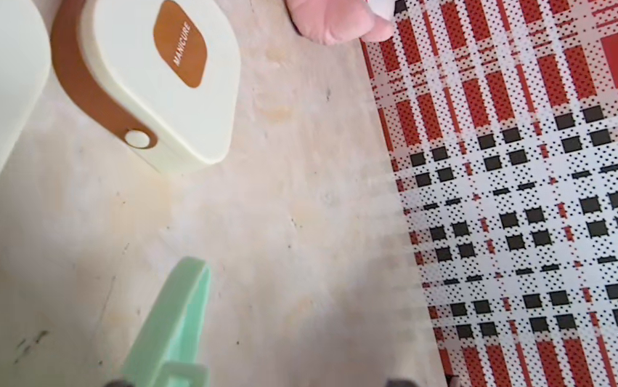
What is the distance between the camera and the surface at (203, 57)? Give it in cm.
26.3 cm

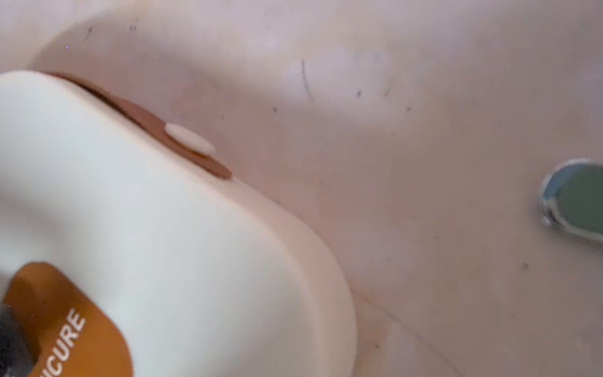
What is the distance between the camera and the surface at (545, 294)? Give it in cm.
10.1 cm

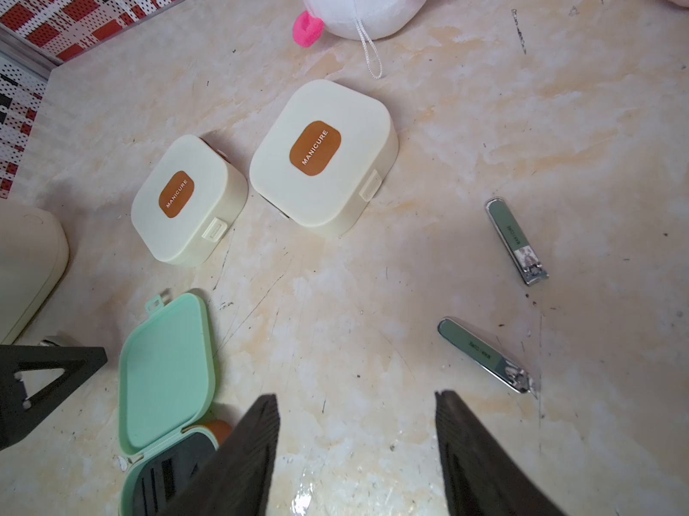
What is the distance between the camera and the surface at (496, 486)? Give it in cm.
6.2 cm

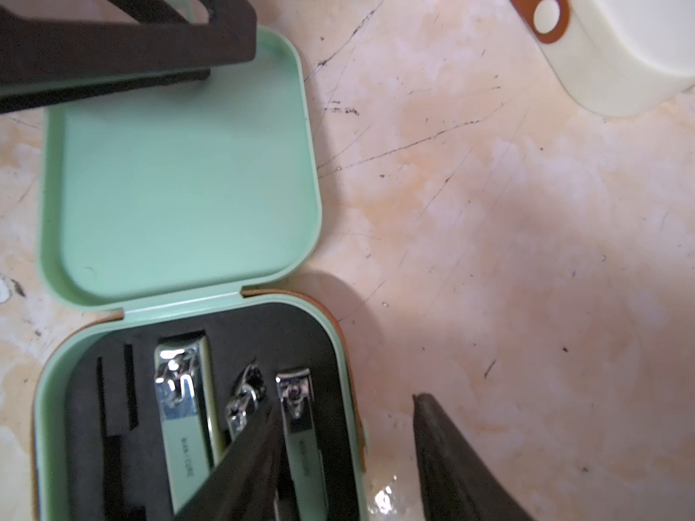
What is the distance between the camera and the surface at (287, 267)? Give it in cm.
11.5 cm

